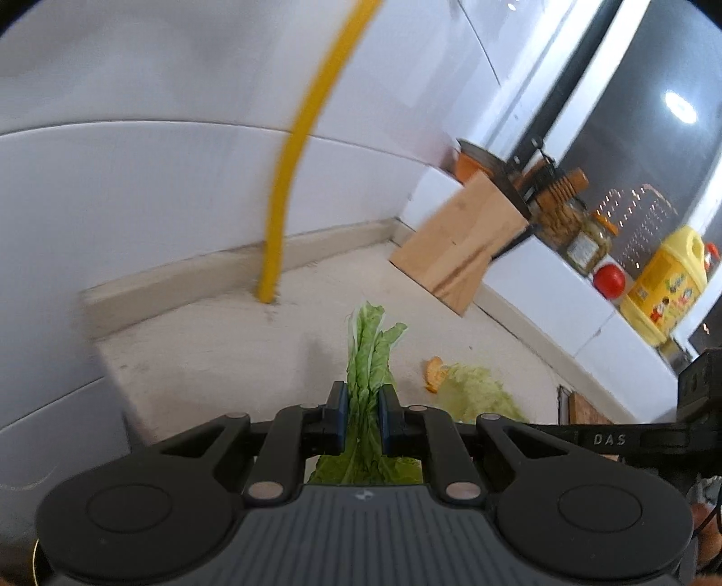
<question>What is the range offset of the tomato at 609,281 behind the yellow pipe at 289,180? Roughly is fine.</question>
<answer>0.20 m</answer>
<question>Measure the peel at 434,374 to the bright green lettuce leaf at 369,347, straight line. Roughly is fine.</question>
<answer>0.22 m</answer>
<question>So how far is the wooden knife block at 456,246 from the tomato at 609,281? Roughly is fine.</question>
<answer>0.31 m</answer>
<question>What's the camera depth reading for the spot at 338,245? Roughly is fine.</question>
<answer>0.48 m</answer>
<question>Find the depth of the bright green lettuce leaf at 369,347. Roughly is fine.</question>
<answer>0.16 m</answer>
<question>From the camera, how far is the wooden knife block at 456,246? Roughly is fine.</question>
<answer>0.50 m</answer>
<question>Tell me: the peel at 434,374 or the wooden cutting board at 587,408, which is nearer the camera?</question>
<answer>The peel</answer>
